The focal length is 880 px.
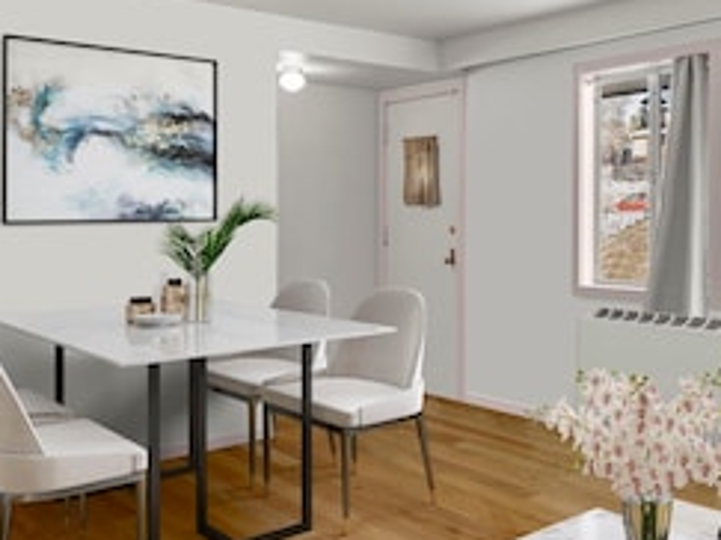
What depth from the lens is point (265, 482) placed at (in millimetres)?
4358

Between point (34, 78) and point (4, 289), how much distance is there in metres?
0.95

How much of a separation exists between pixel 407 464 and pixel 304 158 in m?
2.65

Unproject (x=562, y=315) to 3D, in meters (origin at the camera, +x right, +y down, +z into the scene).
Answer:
(1.19, 0.27, 5.05)

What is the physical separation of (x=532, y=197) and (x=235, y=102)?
5.73ft

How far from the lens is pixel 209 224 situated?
4885 mm

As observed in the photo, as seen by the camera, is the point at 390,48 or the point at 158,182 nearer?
the point at 158,182

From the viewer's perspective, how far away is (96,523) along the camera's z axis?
397 centimetres

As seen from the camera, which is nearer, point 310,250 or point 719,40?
point 719,40

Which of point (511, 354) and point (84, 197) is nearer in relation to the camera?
point (84, 197)

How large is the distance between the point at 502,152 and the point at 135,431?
8.43 feet

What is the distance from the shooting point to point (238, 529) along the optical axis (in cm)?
374

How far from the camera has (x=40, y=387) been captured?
4.53 metres

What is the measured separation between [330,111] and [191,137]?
1.83 meters

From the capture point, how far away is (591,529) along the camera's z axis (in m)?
2.31

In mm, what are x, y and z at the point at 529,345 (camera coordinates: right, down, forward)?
(1040, 458, 5298)

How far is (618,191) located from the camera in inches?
191

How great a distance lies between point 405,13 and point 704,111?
179cm

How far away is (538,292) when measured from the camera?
17.1 ft

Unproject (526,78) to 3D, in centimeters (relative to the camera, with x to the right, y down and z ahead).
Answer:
(101, -116, 524)

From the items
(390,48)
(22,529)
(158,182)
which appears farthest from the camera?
(390,48)

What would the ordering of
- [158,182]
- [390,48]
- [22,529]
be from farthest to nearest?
[390,48] > [158,182] > [22,529]

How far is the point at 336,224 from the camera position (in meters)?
6.51
